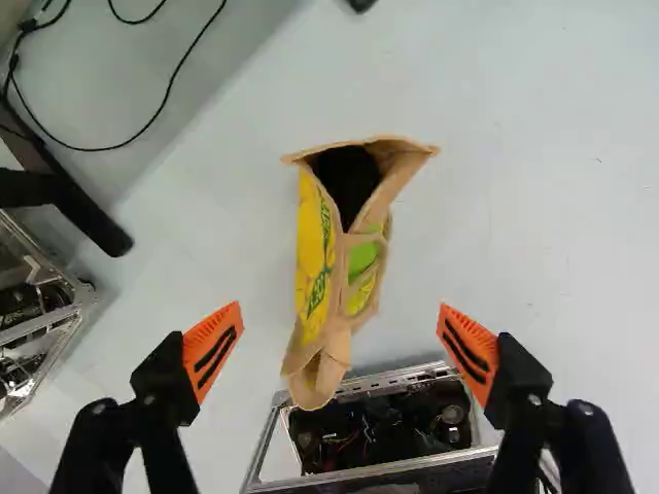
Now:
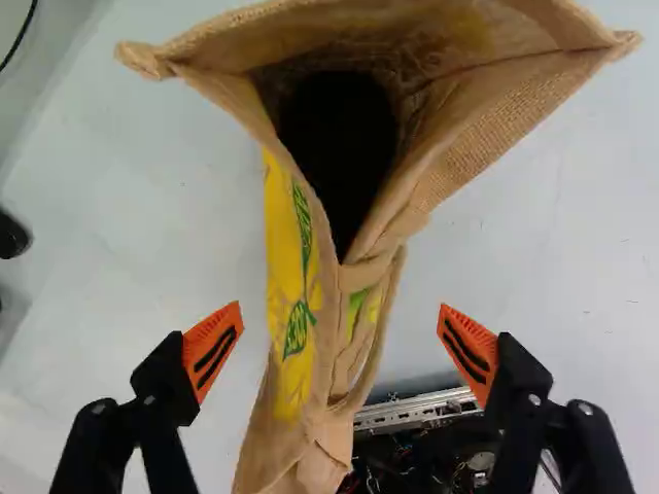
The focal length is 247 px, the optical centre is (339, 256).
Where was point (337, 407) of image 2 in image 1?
[343, 319]
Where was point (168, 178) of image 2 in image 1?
[236, 206]
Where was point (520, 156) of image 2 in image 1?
[460, 193]
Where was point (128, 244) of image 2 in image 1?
[203, 249]
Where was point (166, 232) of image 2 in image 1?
[230, 241]
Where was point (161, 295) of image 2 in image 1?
[220, 286]
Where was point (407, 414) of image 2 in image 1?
[395, 380]
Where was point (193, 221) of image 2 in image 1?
[249, 234]
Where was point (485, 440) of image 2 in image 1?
[454, 397]
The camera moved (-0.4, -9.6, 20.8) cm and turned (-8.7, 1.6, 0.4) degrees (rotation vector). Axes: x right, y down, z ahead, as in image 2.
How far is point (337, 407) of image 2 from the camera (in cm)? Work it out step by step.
In image 1: (343, 319)
Lens distortion: small
Without the rotation = (343, 319) rotated by (8.7, -1.6, -0.4) degrees = (336, 280)
Disparity in y = 280 - 407 = -127 px
Pixels from centre = 280 - 256 = 24 px
Depth = (focal length * move down - pixels from centre * move ahead) / disparity = (247 * (-9.6) - 24 * 20.8) / (-127) = (-2371.2 - 499.2) / (-127) = -2870.4 / (-127) = 22.6 cm
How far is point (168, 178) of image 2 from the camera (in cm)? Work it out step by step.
In image 1: (236, 206)
Lens distortion: small
Without the rotation = (236, 206) rotated by (8.7, -1.6, -0.4) degrees = (223, 165)
Disparity in x = 223 - 168 = 55 px
Pixels from centre = 223 - 339 = -116 px
Depth = (focal length * move right - pixels from centre * move ahead) / disparity = (247 * (-0.4) - (-116) * 20.8) / 55 = (-98.8 - (-2412.8)) / 55 = 2314 / 55 = 42.1 cm
